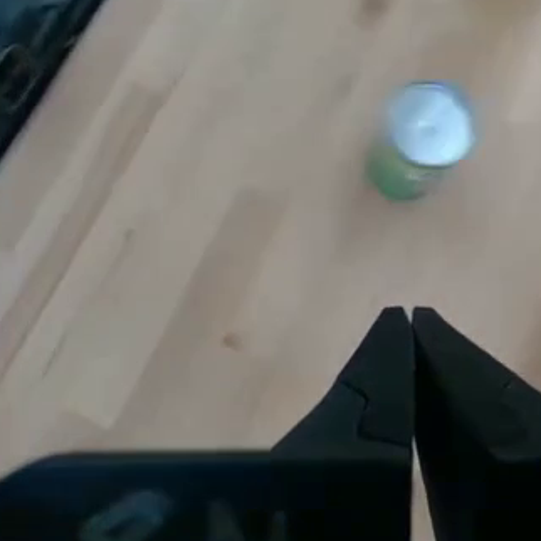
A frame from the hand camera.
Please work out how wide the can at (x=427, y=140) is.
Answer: 6.3 centimetres.
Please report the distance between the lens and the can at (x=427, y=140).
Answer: 39.7 centimetres.
